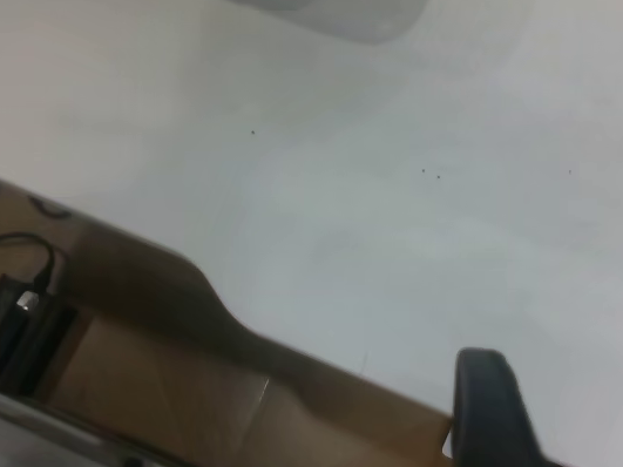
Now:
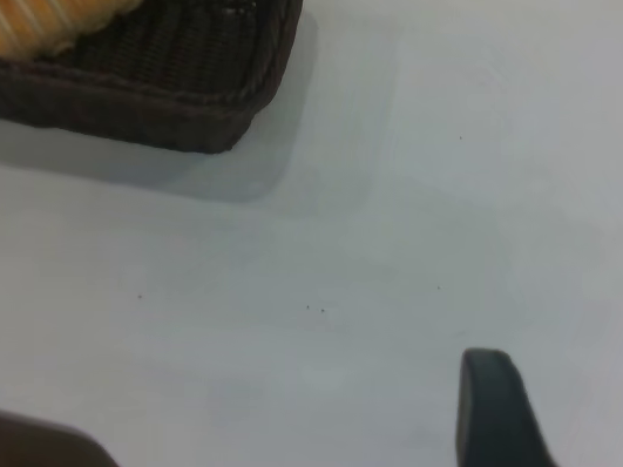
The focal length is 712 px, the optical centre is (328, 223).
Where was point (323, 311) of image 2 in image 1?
[436, 177]
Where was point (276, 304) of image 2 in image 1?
[388, 162]
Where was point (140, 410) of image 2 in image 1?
[238, 245]
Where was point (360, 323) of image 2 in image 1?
[474, 196]
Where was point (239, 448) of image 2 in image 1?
[330, 300]
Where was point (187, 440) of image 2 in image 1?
[280, 283]
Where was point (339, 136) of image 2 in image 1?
out of view
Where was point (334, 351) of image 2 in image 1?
[441, 221]
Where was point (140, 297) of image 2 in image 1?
[250, 131]
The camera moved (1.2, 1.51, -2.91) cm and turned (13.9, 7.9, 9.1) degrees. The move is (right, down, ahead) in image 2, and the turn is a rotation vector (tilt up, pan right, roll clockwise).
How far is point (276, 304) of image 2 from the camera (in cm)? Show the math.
Match in image 1: (388, 162)
Lens distortion: small
Corrected for the turn = (388, 162) rotated by (-13.9, -7.9, -9.1) degrees = (293, 334)
Parallax in y = 334 - 304 = 30 px
Pixels from centre = 334 - 223 = 111 px
Depth = (focal length * move down - pixels from centre * move ahead) / parallax = (712 * 1.51 - 111 * (-2.91)) / 30 = (1075.12 - (-323.01)) / 30 = 1398.13 / 30 = 46.6 cm
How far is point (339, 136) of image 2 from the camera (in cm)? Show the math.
Match in image 1: out of view, so can't triangulate
Estimated depth ≈ 53.5 cm
